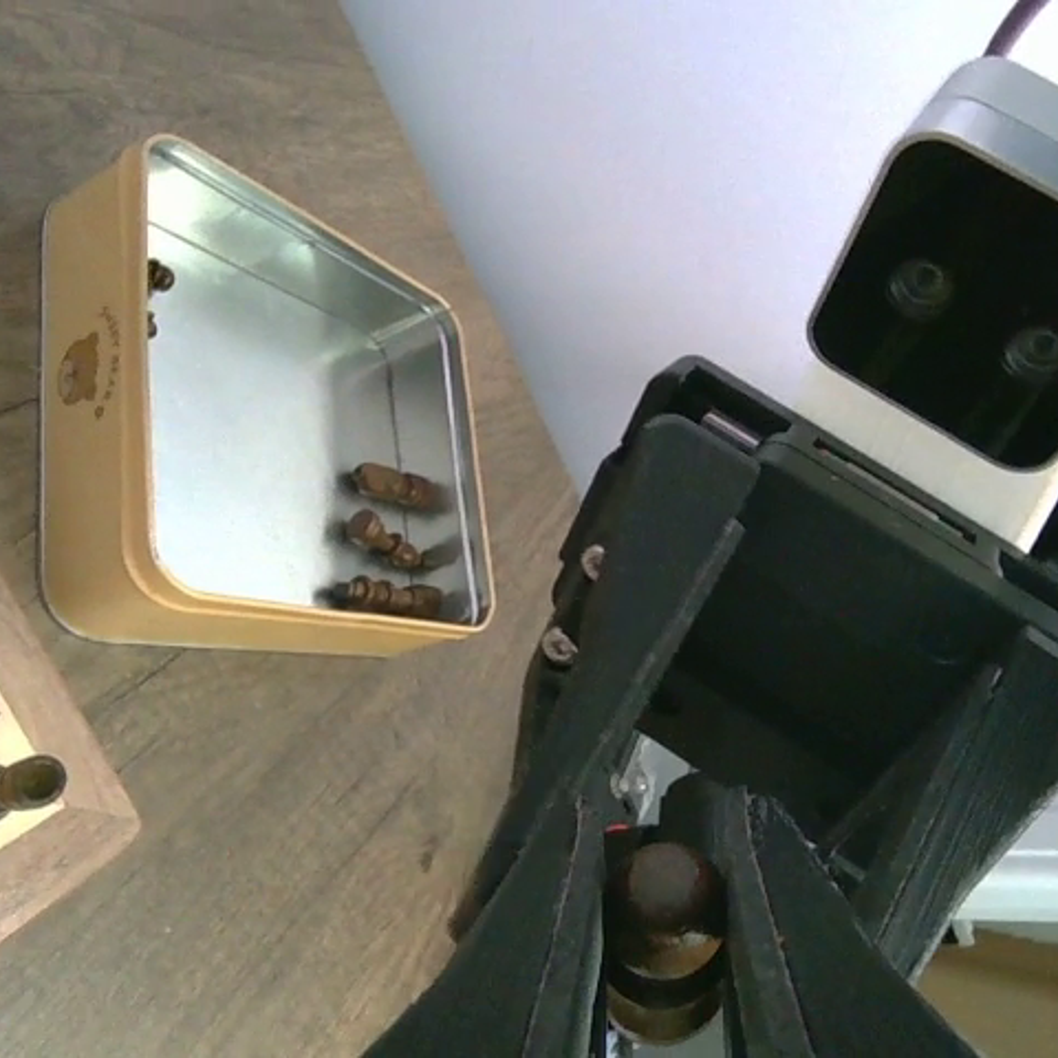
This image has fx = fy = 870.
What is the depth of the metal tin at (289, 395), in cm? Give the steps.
Actual span ~ 19.7 cm
Opposite edges: (42, 395), (468, 395)
Span in pixels = 468 - 42 = 426 px
Distance = focal length * actual span / span in pixels = 870 * 19.7 / 426 = 40.2 cm
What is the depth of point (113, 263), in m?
0.301
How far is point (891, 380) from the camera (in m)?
0.137
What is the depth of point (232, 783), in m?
0.335
